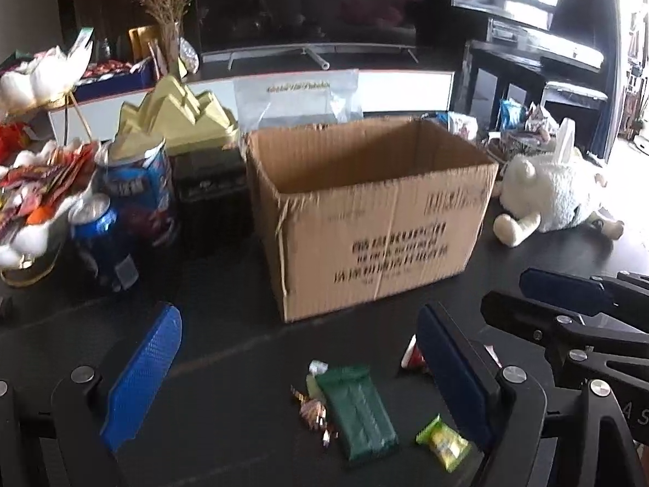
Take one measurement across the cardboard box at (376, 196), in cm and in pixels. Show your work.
True size ≈ 20.3 cm
Edges: (357, 121), (400, 291)
Apparent size = sqrt((400 - 357)^2 + (291 - 121)^2) = 175 px
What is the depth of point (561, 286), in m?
0.138
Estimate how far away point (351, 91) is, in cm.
52.5
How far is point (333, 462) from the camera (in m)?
0.222
